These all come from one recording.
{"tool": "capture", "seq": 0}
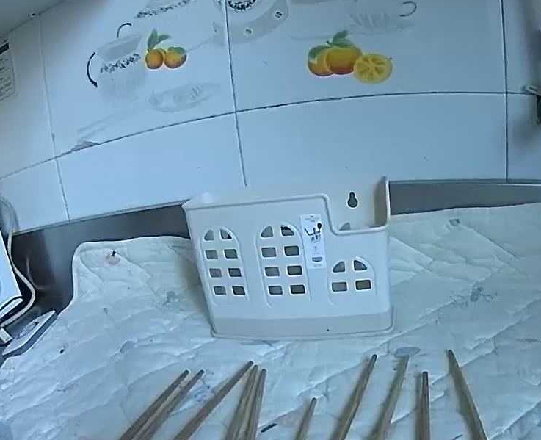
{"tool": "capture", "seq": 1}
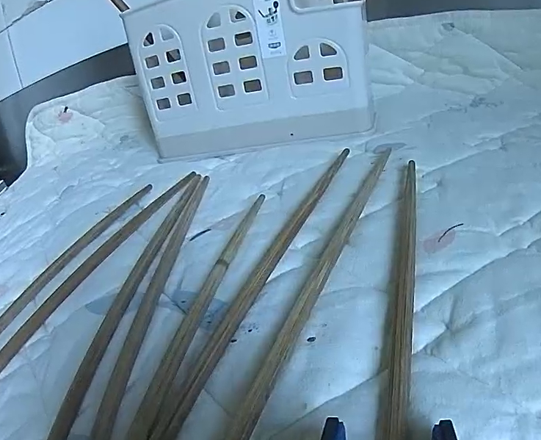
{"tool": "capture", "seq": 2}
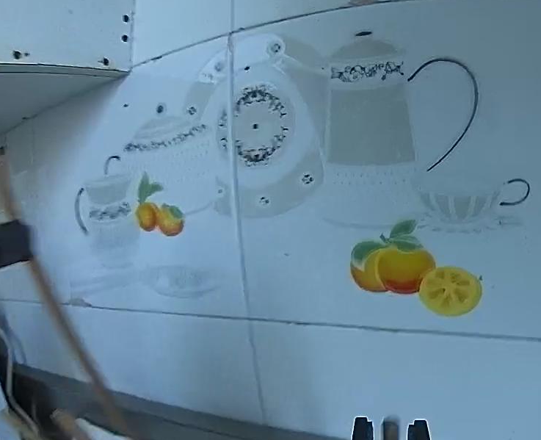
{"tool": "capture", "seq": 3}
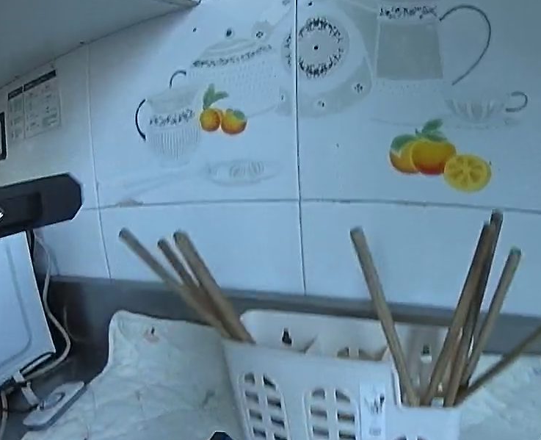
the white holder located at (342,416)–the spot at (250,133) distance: 320mm
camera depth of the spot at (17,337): 606mm
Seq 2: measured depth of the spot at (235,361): 413mm
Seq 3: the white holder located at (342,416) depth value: 313mm
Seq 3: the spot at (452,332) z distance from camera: 264mm
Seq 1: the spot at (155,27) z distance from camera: 341mm
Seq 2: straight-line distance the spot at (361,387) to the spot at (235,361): 126mm
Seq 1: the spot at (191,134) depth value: 383mm
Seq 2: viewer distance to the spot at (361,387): 350mm
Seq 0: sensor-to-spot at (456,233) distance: 496mm
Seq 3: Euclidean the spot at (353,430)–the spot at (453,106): 305mm
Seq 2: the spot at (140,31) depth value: 427mm
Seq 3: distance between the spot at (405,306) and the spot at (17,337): 568mm
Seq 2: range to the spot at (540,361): 272mm
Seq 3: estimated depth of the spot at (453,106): 399mm
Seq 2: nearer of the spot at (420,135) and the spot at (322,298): the spot at (420,135)
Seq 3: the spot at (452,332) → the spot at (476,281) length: 42mm
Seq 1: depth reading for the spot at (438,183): 251mm
